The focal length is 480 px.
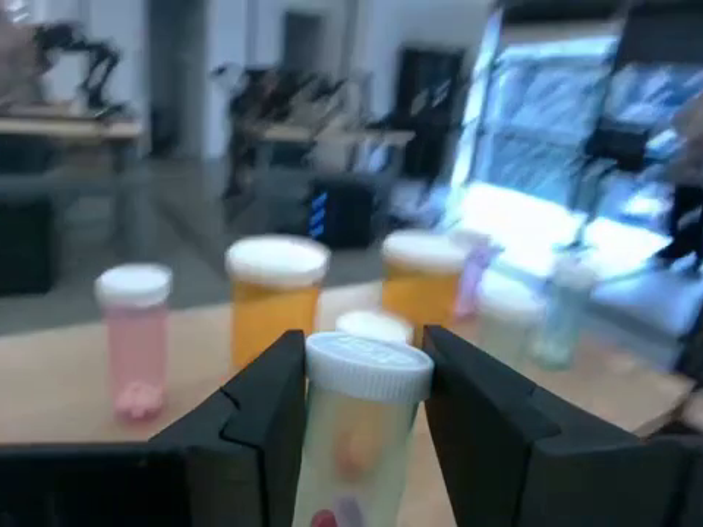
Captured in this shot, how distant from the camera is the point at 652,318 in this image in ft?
9.436

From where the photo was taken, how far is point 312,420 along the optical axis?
0.094 metres

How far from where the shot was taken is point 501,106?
503.0cm

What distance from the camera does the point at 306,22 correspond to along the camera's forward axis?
4325 millimetres

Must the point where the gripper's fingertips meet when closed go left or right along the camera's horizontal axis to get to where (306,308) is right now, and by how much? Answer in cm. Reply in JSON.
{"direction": "left", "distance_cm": 2.2}

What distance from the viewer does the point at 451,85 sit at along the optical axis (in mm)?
4474

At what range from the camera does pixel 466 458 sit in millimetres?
79

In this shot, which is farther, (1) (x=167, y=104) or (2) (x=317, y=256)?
(1) (x=167, y=104)

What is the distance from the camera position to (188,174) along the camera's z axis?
5149 mm

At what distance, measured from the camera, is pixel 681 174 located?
3634 millimetres

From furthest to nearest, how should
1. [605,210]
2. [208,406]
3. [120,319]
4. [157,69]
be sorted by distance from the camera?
[157,69] > [605,210] > [120,319] > [208,406]

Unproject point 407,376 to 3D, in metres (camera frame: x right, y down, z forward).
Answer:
(0.010, 0.022, 0.091)

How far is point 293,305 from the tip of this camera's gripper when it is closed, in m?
0.100

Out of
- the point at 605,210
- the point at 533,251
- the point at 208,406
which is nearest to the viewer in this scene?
the point at 208,406

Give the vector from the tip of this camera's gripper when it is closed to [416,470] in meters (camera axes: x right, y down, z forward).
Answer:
(0.024, 0.064, 0.083)

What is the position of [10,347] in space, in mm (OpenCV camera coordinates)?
(-174, 43, 227)

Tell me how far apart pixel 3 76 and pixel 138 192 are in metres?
0.876

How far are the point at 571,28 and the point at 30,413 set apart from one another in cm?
537.1

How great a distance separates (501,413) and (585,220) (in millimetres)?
4793

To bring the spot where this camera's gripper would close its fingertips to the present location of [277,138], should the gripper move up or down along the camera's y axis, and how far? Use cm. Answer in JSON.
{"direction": "up", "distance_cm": 86.7}

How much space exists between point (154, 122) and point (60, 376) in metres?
5.133

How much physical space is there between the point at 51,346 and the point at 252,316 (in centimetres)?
11.7

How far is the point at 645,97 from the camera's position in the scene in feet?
13.389

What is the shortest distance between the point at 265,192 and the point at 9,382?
10.607 feet

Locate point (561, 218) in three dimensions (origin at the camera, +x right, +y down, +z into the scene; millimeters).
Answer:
(1956, -417, 4589)

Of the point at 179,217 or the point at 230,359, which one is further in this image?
the point at 179,217

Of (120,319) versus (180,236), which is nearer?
(120,319)
